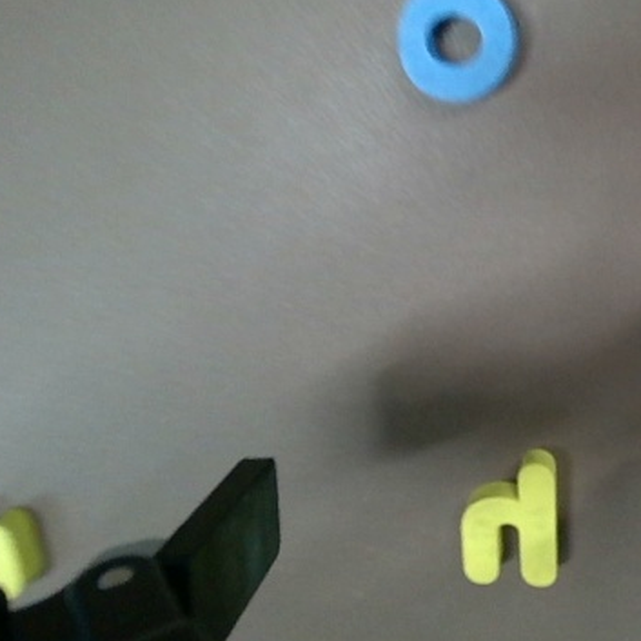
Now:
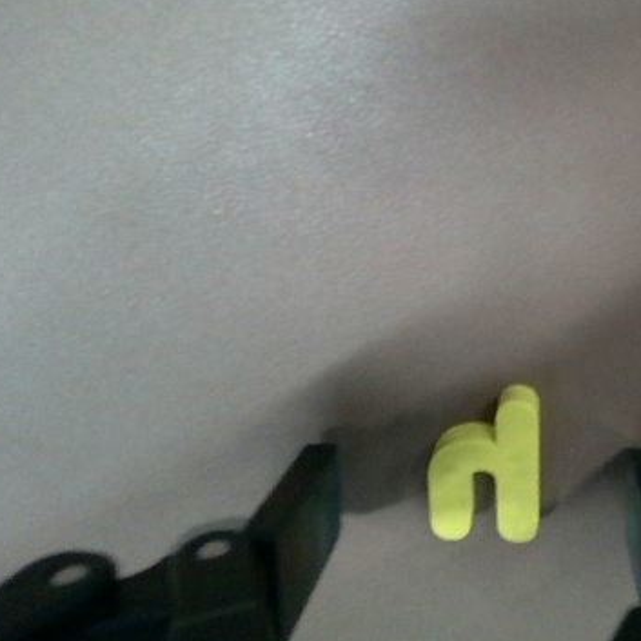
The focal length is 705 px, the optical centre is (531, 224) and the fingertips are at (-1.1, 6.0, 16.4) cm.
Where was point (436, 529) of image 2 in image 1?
[469, 574]
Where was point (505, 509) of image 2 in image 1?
[528, 556]
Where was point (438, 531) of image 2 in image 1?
[471, 576]
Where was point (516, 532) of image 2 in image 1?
[538, 577]
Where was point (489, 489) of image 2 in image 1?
[513, 540]
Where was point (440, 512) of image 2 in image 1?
[472, 560]
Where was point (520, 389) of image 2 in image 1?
[539, 452]
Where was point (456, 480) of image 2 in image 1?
[485, 531]
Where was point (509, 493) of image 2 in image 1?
[531, 542]
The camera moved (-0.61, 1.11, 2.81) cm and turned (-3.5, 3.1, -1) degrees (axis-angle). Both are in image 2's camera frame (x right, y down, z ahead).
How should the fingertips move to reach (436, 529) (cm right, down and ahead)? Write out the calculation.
Same point in image 1: (469, 574)
Lens distortion: small
Without the rotation = (469, 574) rotated by (3.5, -3.1, 1) degrees = (427, 522)
Shift in x = 427 - 436 = -9 px, too small to triangulate
Depth: about 14.8 cm
Right of the camera = (x - centre x) * depth / focal length = (436 - 531) * 14.8 / 705 = -2.0 cm
Down from the camera = (y - centre y) * depth / focal length = (529 - 224) * 14.8 / 705 = 6.4 cm
From the fingertips = (right, down, depth) - fingertips = (-2.0, 6.4, 14.8) - (-1.1, 6.0, 16.4) = (-0.9, 0.4, -1.6) cm
Between the fingers? yes
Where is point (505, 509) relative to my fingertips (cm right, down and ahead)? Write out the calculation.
Same point in image 1: (528, 556)
Lens distortion: small
Without the rotation = (528, 556) rotated by (3.5, -3.1, 1) degrees = (485, 505)
Shift in x = 485 - 505 = -20 px
Pixels from centre = 485 - 531 = -46 px
Depth = (focal length * move right - pixels from centre * move ahead) / shift = (705 * (-0.61) - (-46) * 2.81) / (-20) = (-430.05 - (-129.26)) / (-20) = -300.79 / (-20) = 15.0 cm
Right of the camera = (x - centre x) * depth / focal length = (505 - 531) * 15.0 / 705 = -0.6 cm
Down from the camera = (y - centre y) * depth / focal length = (509 - 224) * 15.0 / 705 = 6.1 cm
From the fingertips = (right, down, depth) - fingertips = (-0.6, 6.1, 15.0) - (-1.1, 6.0, 16.4) = (0.5, 0.1, -1.4) cm
Between the fingers? yes
